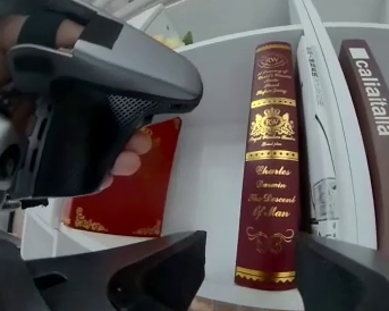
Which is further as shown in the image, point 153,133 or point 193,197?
point 193,197

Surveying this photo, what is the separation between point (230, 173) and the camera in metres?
0.395

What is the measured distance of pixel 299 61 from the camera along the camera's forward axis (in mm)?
169

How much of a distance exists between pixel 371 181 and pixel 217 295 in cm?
15.4

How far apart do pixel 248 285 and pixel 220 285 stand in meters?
0.023

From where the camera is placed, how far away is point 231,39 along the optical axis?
0.767 feet

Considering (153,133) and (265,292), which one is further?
(153,133)

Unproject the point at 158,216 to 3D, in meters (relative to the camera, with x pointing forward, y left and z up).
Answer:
(0.350, 0.077, -0.121)

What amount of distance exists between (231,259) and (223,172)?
197 millimetres

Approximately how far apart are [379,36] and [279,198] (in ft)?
0.942

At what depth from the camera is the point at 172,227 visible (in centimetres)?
42.8

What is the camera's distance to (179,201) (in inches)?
17.61

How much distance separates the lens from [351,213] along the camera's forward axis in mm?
84

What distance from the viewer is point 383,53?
13.7cm

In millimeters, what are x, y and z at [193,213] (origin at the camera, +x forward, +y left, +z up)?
(412, 7, -140)

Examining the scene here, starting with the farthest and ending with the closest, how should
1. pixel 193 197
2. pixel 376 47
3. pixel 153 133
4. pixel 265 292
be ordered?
1. pixel 193 197
2. pixel 153 133
3. pixel 376 47
4. pixel 265 292

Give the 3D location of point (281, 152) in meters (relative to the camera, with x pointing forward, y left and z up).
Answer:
(0.132, -0.073, 0.002)

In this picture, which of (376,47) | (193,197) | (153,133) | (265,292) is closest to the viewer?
(265,292)

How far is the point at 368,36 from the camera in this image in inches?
5.21

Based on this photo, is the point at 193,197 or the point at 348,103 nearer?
the point at 348,103

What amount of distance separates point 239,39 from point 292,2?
0.198 m

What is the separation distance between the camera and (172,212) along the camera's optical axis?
0.446 metres

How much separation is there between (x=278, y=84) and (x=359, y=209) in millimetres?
144
